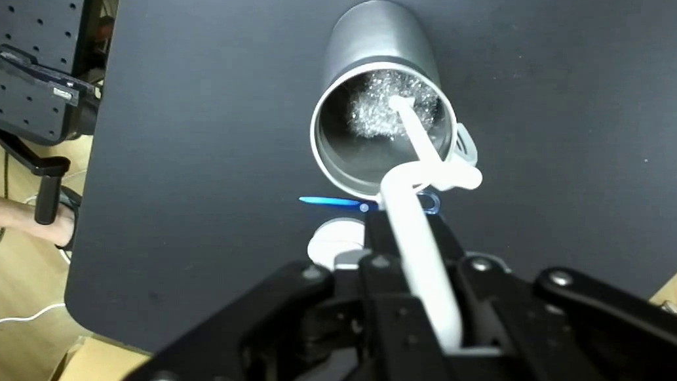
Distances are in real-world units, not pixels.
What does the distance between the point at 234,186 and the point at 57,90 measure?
21.0 cm

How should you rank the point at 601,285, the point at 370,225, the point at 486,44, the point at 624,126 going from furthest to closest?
the point at 624,126, the point at 486,44, the point at 370,225, the point at 601,285

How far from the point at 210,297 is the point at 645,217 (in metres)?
0.541

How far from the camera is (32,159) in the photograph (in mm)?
557

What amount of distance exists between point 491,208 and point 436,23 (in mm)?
221

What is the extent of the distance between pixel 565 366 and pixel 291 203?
498mm

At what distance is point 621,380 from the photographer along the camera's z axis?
0.105 m

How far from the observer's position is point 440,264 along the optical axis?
0.136 meters

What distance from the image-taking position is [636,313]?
4.32 inches

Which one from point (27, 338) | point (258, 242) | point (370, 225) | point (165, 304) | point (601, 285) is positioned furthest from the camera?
point (27, 338)

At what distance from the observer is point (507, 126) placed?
514mm

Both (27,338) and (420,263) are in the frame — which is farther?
(27,338)

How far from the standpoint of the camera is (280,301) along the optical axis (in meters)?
0.108

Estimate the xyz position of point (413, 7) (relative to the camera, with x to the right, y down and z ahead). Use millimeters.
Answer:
(71, -175, 463)

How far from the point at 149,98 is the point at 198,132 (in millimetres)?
63

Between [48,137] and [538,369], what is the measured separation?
59.8 centimetres

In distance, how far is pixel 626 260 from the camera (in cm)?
58.7

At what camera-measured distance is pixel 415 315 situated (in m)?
0.099

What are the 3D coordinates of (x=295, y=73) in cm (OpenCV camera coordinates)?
(-4.5, -12.2, 49.8)

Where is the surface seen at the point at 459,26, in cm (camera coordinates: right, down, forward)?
(11.6, -15.8, 47.0)

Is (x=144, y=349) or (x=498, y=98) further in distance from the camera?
(x=144, y=349)

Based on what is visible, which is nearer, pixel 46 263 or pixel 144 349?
pixel 144 349

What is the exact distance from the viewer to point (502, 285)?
119mm
